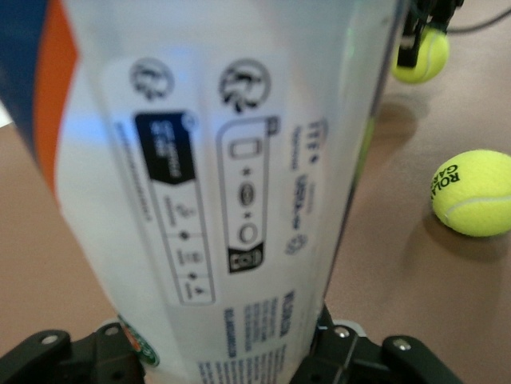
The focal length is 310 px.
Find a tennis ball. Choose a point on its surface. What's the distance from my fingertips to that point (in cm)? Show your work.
Where the fingertips would meet: pixel (238, 312), depth ≈ 16.4 cm
Tennis ball: pixel (471, 186), depth ≈ 22.7 cm
Forward = object depth - fingertip depth = 22.7 - 16.4 = 6.3 cm
Right of the fingertips ≈ 16.8 cm
Down from the fingertips ≈ -6.9 cm
Total distance = sqrt(forward^2 + right^2 + down^2) = sqrt(6.3^2 + 16.8^2 + (-6.9)^2) = 19.2 cm
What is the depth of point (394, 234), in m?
0.264
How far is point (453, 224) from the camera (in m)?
0.245
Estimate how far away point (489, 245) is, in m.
0.253
